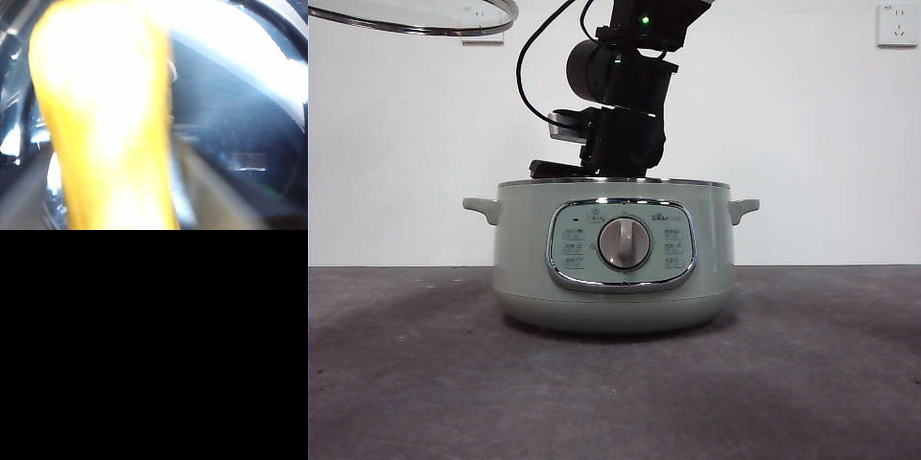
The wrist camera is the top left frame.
(1) Say how far the tool tip is from the corn at column 102, row 111. Measure in inches. Answer in a sentence.
Solution: The distance separating the corn at column 102, row 111 from the fingertips is 1.4 inches.
(2) fingertips to the shiny inner bowl at column 253, row 88, full move in tool frame pls
Measure in inches. Answer in a sentence.
Solution: The TCP reaches the shiny inner bowl at column 253, row 88 after a tool-frame translation of 2.4 inches to the right, 0.4 inches up and 1.2 inches forward.
